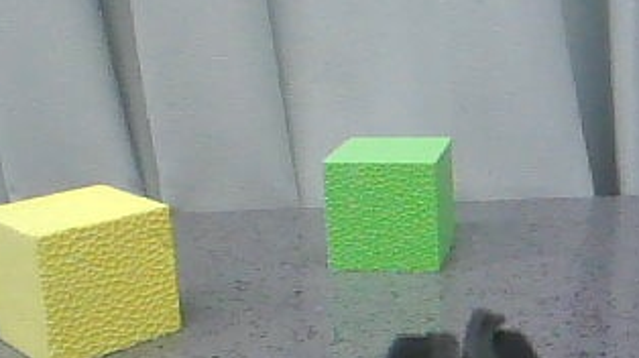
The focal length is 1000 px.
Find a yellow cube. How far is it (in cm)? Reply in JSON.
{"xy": [82, 287], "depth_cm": 42.1}
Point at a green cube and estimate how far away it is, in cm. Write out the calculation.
Pixel: (389, 196)
Opposite edges: (389, 139), (389, 271)
Span in the image = 271 - 139 = 132 px
Actual span ≈ 7.4 cm
Depth = focal length · actual span / span in the image = 1000 · 7.4 / 132 = 56.1 cm
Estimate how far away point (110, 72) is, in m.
0.645
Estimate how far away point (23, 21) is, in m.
0.617
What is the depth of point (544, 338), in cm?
43.7
